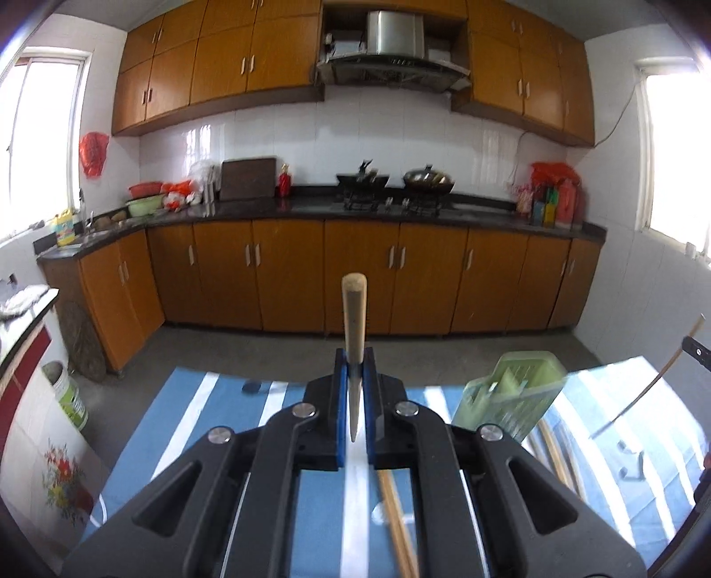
(1) Depth of the spot at (241, 173) from the viewer? In cm, please.
Solution: 162
(2) Straight-line distance, the spot at (148, 413) to the spot at (265, 189)? In cm, please.
Solution: 163
(3) Not the pixel distance, the real one: how far is the spot at (241, 173) from the spot at (209, 235)? In cm, please.
Solution: 59
(4) Length of the straight line joining the spot at (361, 85) and the spot at (309, 435)? In cm, please.
Solution: 195
(5) Which is farther away in this picture, the spot at (309, 435) or the spot at (209, 235)?
Solution: spot at (209, 235)
